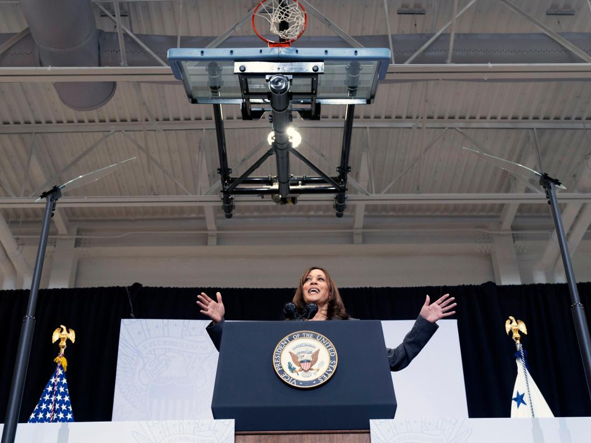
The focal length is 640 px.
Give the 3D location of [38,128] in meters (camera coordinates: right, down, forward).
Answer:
(-2.82, -1.03, 7.02)

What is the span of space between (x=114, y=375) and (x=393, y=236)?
3804 millimetres

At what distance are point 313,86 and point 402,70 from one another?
1.78m

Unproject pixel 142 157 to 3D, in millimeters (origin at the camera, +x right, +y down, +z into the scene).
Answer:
(-1766, -739, 7400)

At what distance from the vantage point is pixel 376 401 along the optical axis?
1.61m

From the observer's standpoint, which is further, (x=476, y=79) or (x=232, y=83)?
(x=476, y=79)

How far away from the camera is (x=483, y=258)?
827cm

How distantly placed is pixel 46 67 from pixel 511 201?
15.3 feet

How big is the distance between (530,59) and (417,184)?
2332 mm

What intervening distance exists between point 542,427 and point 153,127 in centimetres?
591

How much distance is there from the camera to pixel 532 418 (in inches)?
62.3

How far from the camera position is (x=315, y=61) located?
3114 mm

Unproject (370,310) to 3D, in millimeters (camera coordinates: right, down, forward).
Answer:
(876, 1039, 7529)

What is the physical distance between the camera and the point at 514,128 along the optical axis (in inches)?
279

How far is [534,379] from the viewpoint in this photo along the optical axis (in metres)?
7.01

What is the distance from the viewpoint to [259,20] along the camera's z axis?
5.85m

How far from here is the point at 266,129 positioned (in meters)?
7.13

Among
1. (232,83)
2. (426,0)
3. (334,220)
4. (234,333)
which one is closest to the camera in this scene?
(234,333)

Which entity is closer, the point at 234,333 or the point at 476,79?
the point at 234,333

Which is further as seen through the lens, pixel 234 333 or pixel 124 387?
pixel 124 387

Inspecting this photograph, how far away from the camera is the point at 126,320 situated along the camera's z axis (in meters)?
7.22

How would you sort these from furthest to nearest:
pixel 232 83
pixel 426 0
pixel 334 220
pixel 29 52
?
pixel 334 220 > pixel 426 0 > pixel 29 52 > pixel 232 83

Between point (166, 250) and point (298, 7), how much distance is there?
490 centimetres
